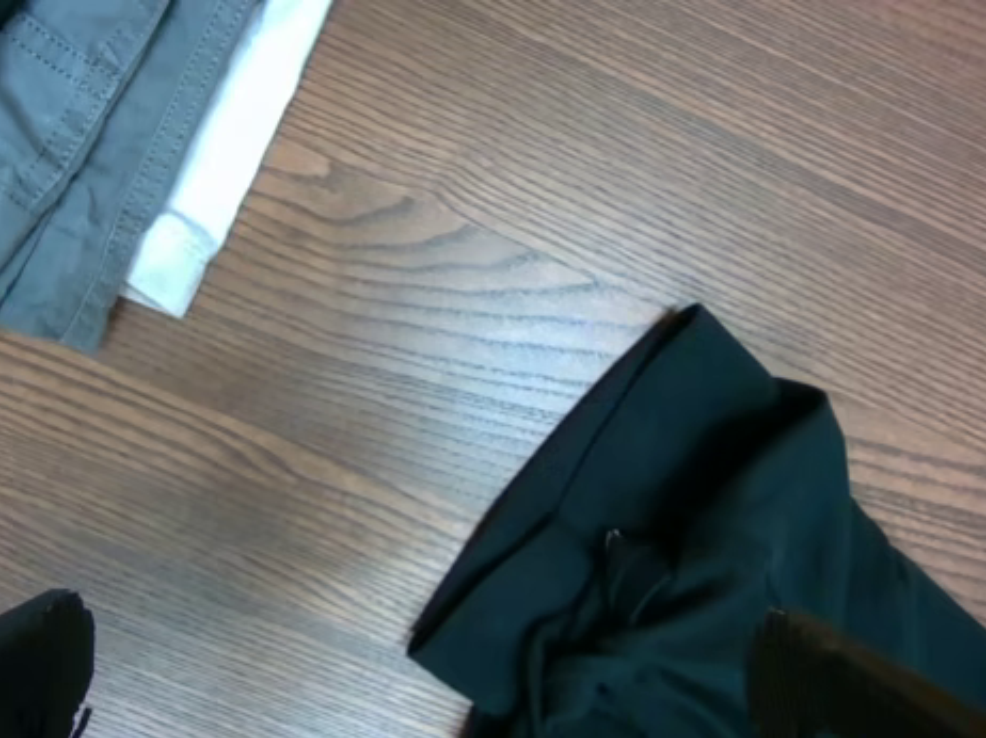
### From where the fingers are now, what move reaches the grey garment located at (7,254)? Give all three directions. Tell me briefly.
Shift 14.5 cm to the left, 0.8 cm up and 16.4 cm forward.

